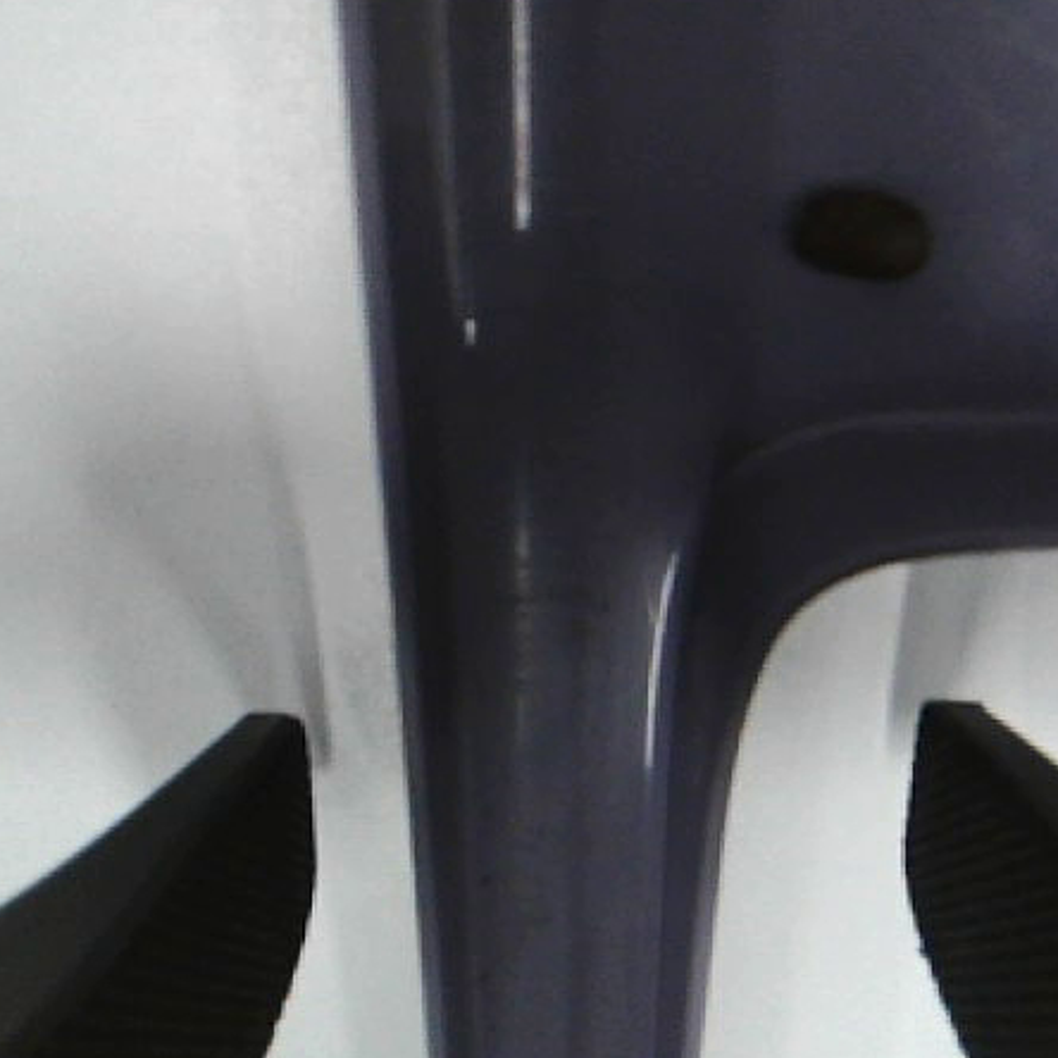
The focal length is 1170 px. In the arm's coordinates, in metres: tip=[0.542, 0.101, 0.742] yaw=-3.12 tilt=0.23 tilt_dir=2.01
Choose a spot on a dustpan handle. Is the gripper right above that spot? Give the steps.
Dustpan handle: pixel (565, 751)
Spot straight below the gripper: (593, 705)
Error right in the picture ≈ -0.003 m
Error up in the picture ≈ -0.006 m
Picture right, in the arm's axes = (cos(yaw), sin(yaw)) = (cos(-3.12), sin(-3.12)) = (-1.000, -0.022)
Picture up, in the arm's axes = (-sin(yaw), cos(yaw)) = (0.022, -1.000)
Move = error right * picture right + error up * picture up = -0.003 * (-1.000, -0.022) + (-0.006) * (0.022, -1.000) = (0.003, 0.006) m
Goal = tip + move = (0.542, 0.101) + (0.003, 0.006) = (0.545, 0.107) m
Distance to move = sqrt(0.003^2 + 0.006^2) = 0.007 m
Lined up (within 0.02 m)? 0.007 < 0.02, so yes
